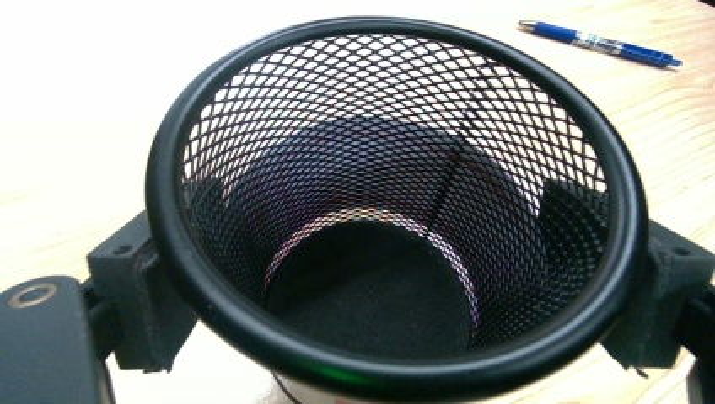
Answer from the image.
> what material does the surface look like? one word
Wood
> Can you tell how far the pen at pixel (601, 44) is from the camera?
34.9 centimeters
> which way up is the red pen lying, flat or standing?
The pen is blue, not red, and it's lying flat.
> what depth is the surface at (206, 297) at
5.6 centimeters
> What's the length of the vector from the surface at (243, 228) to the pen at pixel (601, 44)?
39.3 centimeters
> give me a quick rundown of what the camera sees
A round black mesh holder fills most of the view, open end toward the camera and empty, with black gripper fingers on its left and right sides. A blue pen lies on the light wood-grain surface at the upper right.
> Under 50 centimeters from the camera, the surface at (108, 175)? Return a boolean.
true
